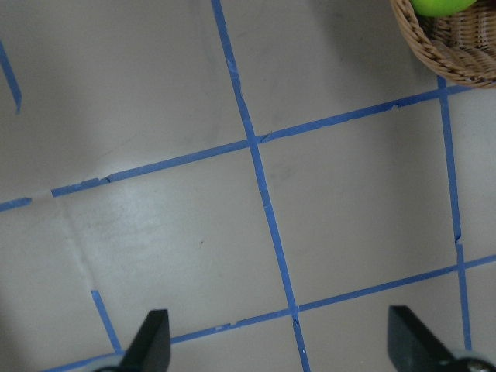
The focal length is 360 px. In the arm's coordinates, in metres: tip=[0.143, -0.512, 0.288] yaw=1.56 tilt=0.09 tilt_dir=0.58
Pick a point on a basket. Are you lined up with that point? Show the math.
Basket: at (455, 46)
Spot straight below the gripper: (248, 190)
Offset right in the picture: about 0.237 m
Offset up in the picture: about 0.163 m
Picture right, in the arm's axes = (cos(yaw), sin(yaw)) = (cos(1.56), sin(1.56)) = (0.011, 1.000)
Picture up, in the arm's axes = (-sin(yaw), cos(yaw)) = (-1.000, 0.011)
Move = offset right * picture right + offset up * picture up = 0.237 * (0.011, 1.000) + 0.163 * (-1.000, 0.011) = (-0.160, 0.239) m
Target = tip + move = (0.143, -0.512) + (-0.160, 0.239) = (-0.017, -0.273) m
Distance to move = sqrt((-0.160)^2 + 0.239^2) = 0.288 m
Lined up (within 0.02 m)? 0.288 >= 0.02, so no
